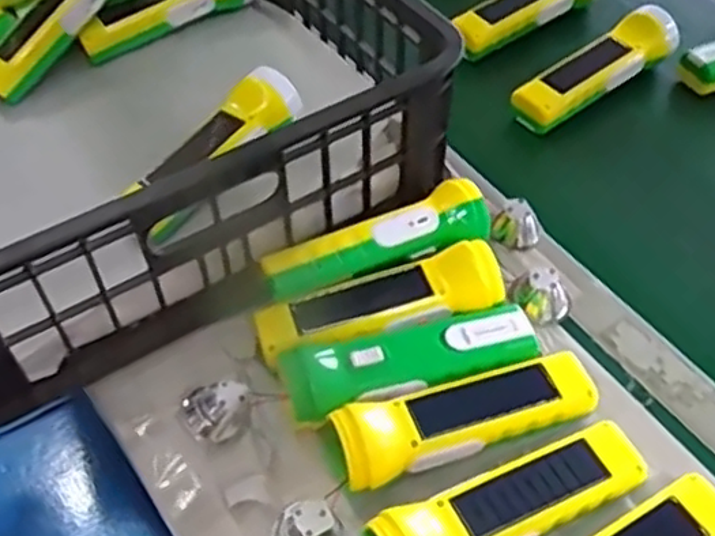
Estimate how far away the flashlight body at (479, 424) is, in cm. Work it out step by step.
Edge pixels: (338, 457), (587, 372)
True size ≈ 16.0 cm
Size in pixels = sqrt((587 - 338)^2 + (457 - 372)^2) = 263 px
Focal length ≈ 830 px
Depth = focal length * true size / size in pixels = 830 * 16.0 / 263 = 50.5 cm
